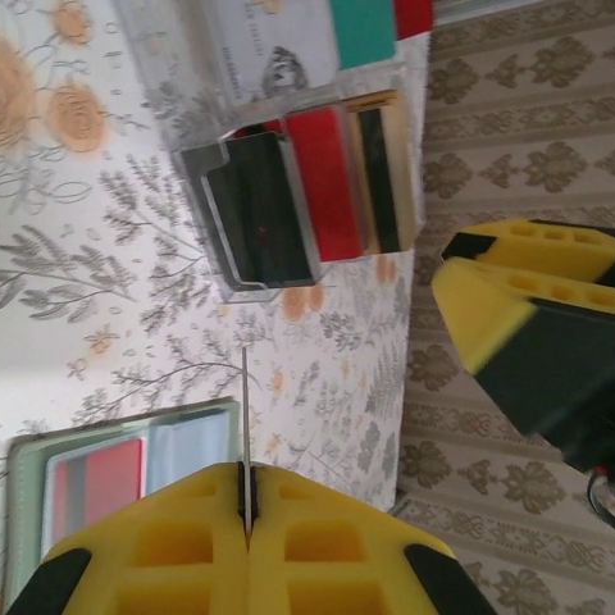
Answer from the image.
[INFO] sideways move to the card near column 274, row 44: 0.6 inches to the right.
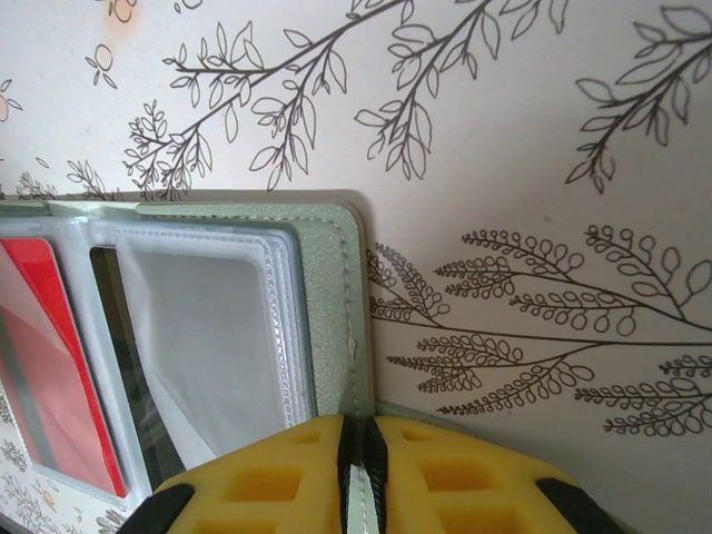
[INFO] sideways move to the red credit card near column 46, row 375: 4.0 inches to the left.
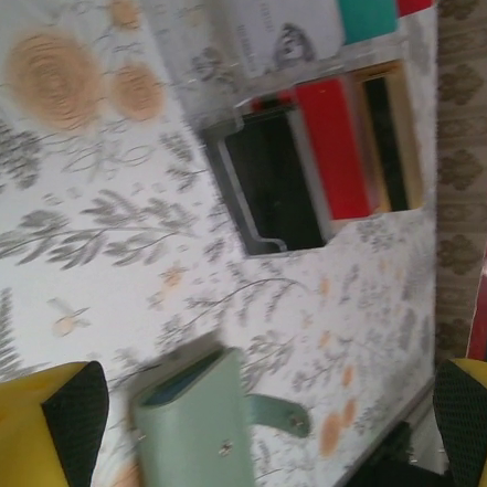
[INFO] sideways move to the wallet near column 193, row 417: 1.5 inches to the left.
